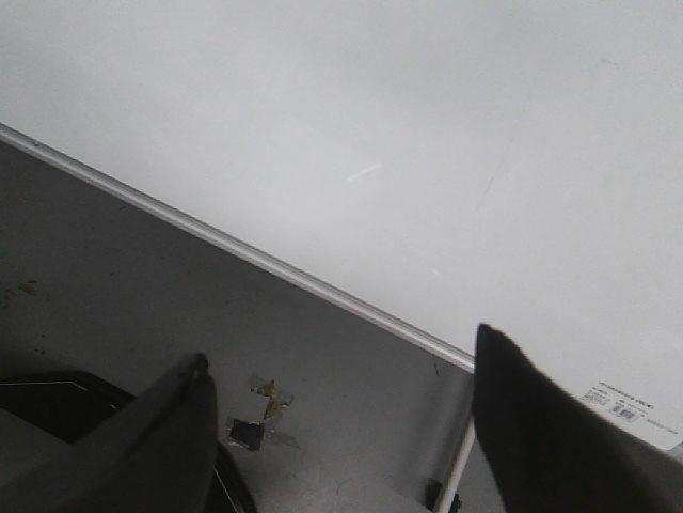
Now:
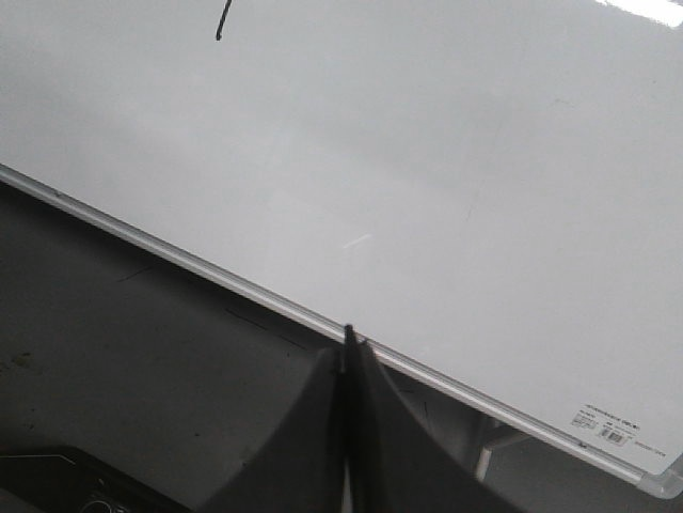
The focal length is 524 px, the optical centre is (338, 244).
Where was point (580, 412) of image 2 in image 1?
[592, 388]
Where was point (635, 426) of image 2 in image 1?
[649, 406]
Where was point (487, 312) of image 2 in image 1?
[501, 288]
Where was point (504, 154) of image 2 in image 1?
[534, 120]
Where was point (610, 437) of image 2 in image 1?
[622, 413]
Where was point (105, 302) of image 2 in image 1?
[108, 230]
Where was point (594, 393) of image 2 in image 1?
[610, 372]
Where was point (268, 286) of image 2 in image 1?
[266, 249]
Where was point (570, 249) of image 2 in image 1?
[600, 228]
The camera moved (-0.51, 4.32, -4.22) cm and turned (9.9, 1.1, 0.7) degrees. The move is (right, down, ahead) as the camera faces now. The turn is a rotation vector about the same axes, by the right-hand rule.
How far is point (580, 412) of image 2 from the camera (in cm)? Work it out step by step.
Match in image 1: (592, 388)
Lens distortion: small
With the camera's turn undone = (592, 388) rotated by (-9.9, -1.1, -0.7) degrees = (598, 486)
Parallax in y = 486 - 412 = 74 px
Pixels from centre = 486 - 244 = 242 px
Depth = (focal length × move down - pixels from centre × move ahead) / parallax = (524 × 4.32 - 242 × (-4.22)) / 74 = (2263.68 - (-1021.24)) / 74 = 3284.92 / 74 = 44.4 cm
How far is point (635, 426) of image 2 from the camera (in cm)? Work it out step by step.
Match in image 1: (649, 406)
Lens distortion: small
With the camera's turn undone = (649, 406) rotated by (-9.9, -1.1, -0.7) degrees = (660, 505)
Parallax in y = 505 - 426 = 79 px
Pixels from centre = 505 - 244 = 261 px
Depth = (focal length × move down - pixels from centre × move ahead) / parallax = (524 × 4.32 - 261 × (-4.22)) / 79 = (2263.68 - (-1101.42)) / 79 = 3365.1 / 79 = 42.6 cm
